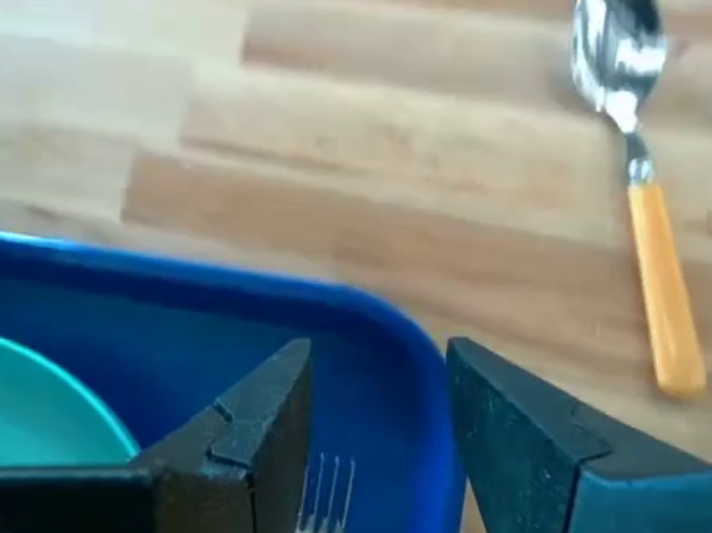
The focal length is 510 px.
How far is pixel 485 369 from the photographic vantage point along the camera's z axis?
89 millimetres

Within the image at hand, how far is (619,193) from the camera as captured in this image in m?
0.243

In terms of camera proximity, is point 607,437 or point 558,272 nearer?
point 607,437

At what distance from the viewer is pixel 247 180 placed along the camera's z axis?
0.258 metres

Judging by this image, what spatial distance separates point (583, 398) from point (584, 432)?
0.188 meters

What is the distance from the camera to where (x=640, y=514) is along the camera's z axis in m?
0.051

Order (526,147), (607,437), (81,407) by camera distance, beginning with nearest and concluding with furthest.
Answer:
1. (607,437)
2. (81,407)
3. (526,147)

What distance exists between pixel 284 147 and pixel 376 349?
0.361 ft

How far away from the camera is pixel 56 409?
0.237m

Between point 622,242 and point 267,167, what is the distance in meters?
0.173

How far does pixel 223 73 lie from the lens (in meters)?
0.264

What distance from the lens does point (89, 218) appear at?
0.263m

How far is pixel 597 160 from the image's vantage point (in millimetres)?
245

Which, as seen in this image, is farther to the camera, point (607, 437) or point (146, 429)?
point (146, 429)

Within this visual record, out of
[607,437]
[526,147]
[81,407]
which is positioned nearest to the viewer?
[607,437]

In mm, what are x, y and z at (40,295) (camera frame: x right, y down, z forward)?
(-165, 15, 260)

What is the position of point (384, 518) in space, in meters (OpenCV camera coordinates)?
(0.013, 0.117, 0.236)

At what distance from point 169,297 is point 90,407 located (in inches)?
2.39

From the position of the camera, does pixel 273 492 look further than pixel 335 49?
No

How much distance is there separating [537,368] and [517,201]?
0.079m

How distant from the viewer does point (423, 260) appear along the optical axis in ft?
0.811

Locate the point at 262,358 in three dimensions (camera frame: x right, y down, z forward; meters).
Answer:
(-0.046, 0.045, 0.248)

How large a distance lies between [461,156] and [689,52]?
0.116 m
